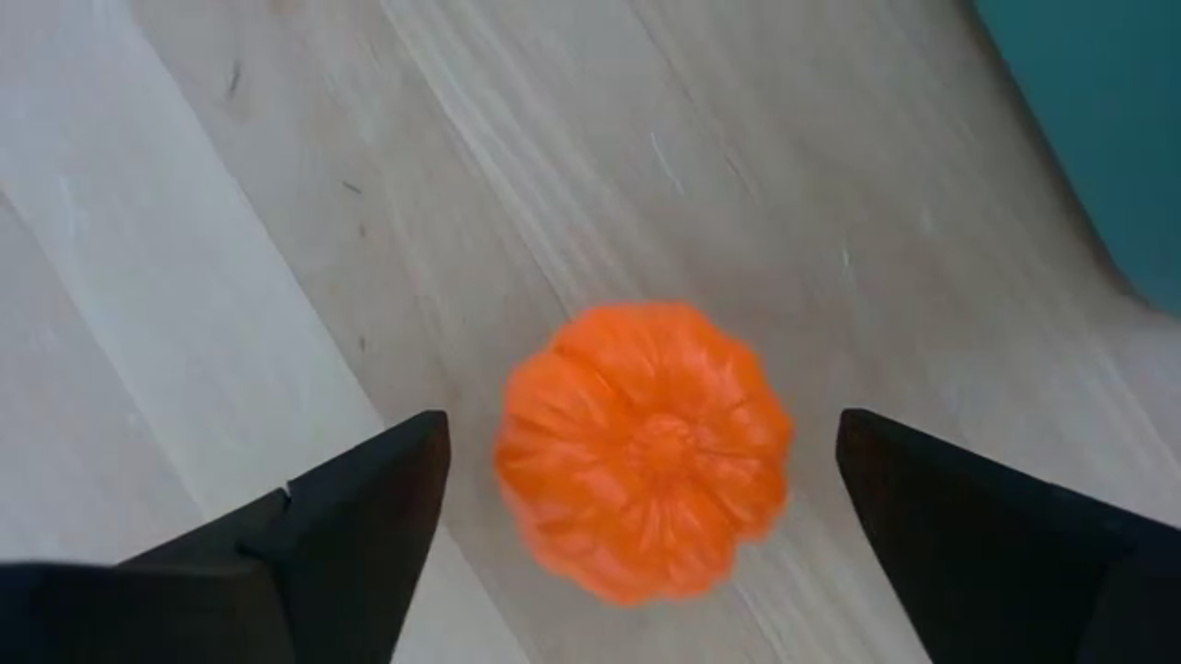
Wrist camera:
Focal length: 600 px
the ribbed orange toy pumpkin measured width (millimeters) = 47
